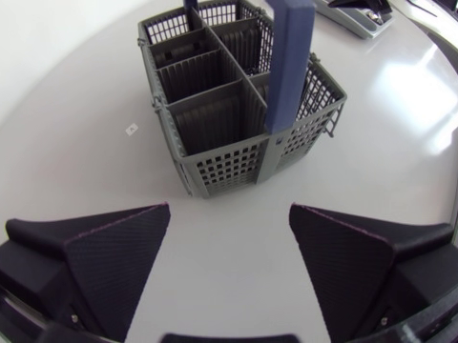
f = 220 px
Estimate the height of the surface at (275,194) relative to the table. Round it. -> 0 inches
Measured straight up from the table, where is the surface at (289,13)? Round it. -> 8 inches
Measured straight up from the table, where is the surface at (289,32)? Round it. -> 8 inches
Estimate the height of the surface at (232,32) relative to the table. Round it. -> 4 inches
